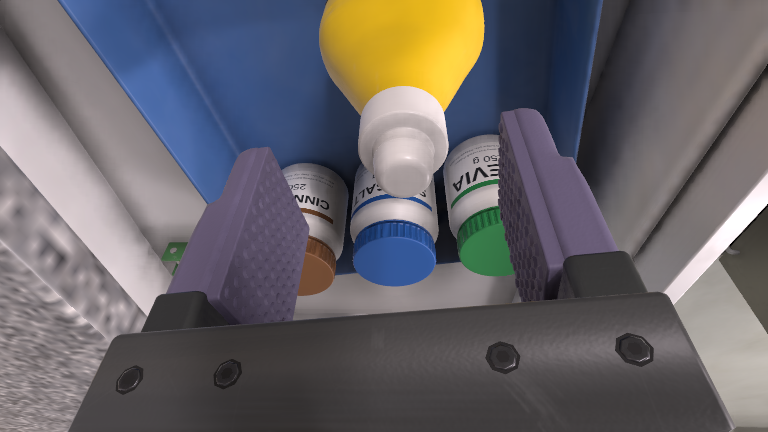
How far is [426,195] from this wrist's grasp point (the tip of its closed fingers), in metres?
0.239

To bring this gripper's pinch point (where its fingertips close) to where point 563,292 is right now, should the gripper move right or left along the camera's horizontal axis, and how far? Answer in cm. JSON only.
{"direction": "right", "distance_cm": 3.2}

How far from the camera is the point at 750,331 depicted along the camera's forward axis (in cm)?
213.7

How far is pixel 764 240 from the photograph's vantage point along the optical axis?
1461 millimetres

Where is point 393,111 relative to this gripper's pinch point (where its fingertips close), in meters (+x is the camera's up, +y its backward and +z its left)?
(0.020, 0.003, 0.000)

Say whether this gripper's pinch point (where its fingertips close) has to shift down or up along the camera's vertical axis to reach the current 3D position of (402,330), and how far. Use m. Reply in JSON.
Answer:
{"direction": "down", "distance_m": 0.030}

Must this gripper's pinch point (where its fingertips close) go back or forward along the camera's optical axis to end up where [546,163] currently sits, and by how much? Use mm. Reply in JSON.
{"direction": "back", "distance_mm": 37}

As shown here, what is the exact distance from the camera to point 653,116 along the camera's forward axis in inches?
10.84

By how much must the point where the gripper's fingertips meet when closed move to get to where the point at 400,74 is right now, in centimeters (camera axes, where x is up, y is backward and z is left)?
(3.7, -1.4, -0.3)

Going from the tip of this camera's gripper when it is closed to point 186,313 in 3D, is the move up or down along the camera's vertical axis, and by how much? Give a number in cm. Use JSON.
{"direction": "down", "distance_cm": 3.2}

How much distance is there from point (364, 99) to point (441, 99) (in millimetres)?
28

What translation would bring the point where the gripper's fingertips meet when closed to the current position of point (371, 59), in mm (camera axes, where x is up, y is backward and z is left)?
(46, -23, 7)

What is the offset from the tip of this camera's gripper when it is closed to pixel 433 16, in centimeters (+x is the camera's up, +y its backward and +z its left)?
(6.7, -3.3, -1.7)

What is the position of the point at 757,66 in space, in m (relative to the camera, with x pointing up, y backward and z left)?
(0.072, -0.200, -0.180)

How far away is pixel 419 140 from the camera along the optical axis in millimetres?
128

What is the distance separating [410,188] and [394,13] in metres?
0.081

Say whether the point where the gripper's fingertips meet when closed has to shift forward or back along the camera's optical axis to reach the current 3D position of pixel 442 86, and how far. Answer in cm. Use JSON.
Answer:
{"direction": "forward", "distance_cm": 2.2}

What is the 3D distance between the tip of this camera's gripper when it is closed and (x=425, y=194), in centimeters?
23.9

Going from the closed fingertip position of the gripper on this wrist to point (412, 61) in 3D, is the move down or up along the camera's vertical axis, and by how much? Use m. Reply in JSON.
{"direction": "up", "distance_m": 0.043}
